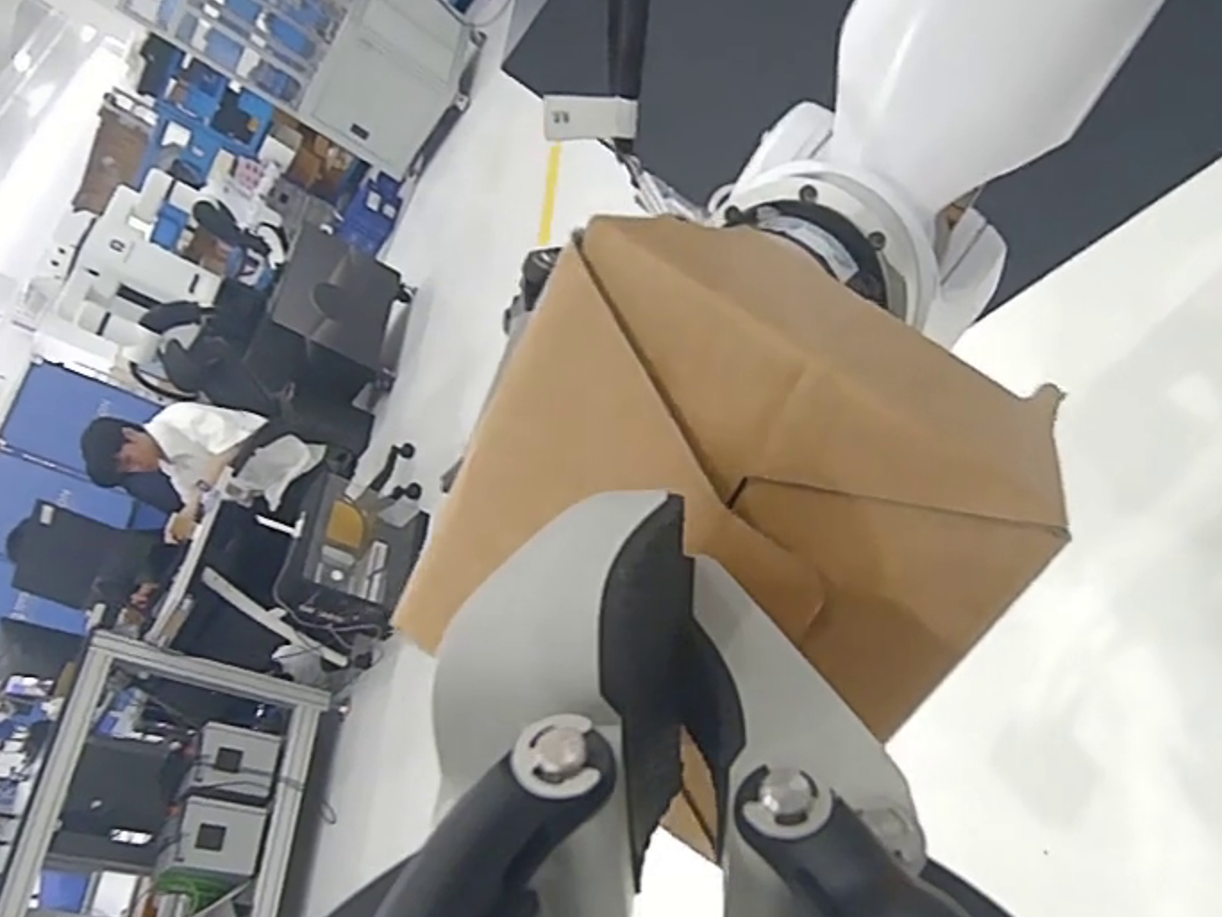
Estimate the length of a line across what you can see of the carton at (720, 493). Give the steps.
Real size ≈ 9.9 cm
Endpoints: (492, 396), (1003, 613)
Size in pixels = √((1003 - 492)² + (613 - 396)²) = 555 px
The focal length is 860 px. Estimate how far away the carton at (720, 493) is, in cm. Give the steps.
Distance from the camera = focal length · real size / size in pixels = 860 · 9.9 / 555 = 15.3 cm
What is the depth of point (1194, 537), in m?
0.416
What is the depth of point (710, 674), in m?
0.112
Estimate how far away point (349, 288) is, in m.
4.412
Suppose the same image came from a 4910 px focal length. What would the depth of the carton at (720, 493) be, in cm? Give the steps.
Distance from the camera = focal length · real size / size in pixels = 4910 · 9.9 / 555 = 87.6 cm
